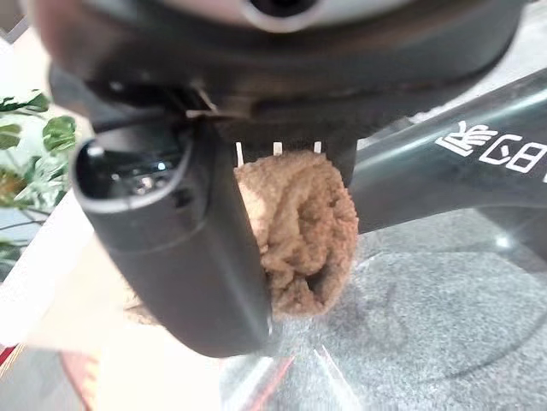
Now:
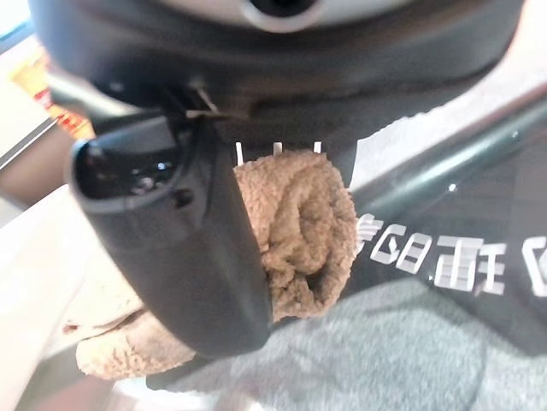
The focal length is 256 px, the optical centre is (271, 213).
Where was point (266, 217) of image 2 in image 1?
moved
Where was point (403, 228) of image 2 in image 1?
[522, 134]
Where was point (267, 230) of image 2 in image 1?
moved
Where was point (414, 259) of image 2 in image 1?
[529, 161]
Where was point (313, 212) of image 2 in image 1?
moved
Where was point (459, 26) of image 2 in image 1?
on the gripper
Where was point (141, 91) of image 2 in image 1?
on the gripper
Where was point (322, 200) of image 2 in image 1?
moved
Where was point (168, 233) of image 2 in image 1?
on the gripper
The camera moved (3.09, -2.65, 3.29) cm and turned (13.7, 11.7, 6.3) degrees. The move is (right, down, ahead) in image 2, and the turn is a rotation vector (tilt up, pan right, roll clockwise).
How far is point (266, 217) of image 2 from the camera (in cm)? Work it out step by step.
Match in image 1: it moved, so can't triangulate
Depth by eye ≈ 7.8 cm
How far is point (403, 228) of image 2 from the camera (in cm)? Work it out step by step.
Match in image 1: (522, 134)
Lens distortion: small
Corrected for the turn = (522, 134) rotated by (-13.7, -11.7, -6.3) degrees = (422, 185)
Parallax in y = 185 − 228 = -43 px
Pixels from centre = 185 − 213 = -28 px
Depth = (focal length × move down − pixels from centre × move ahead) ÷ parallax = (256 × (-2.65) − (-28) × 3.29) ÷ (-43) = (-678.4 − (-92.12)) ÷ (-43) = -586.28 ÷ (-43) = 13.6 cm
